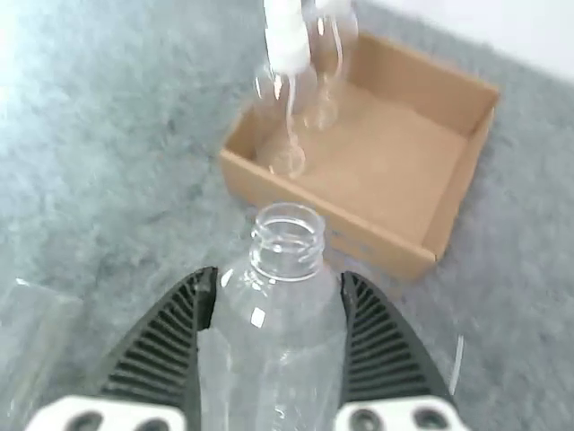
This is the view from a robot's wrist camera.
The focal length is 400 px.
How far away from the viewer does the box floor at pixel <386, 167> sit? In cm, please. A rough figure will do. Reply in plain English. The range from the camera to the box floor at pixel <386, 167> is 33cm.
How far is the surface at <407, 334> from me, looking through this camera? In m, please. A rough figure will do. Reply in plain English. The surface at <407, 334> lies at roughly 0.10m from the camera.
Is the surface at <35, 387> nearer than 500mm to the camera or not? Yes
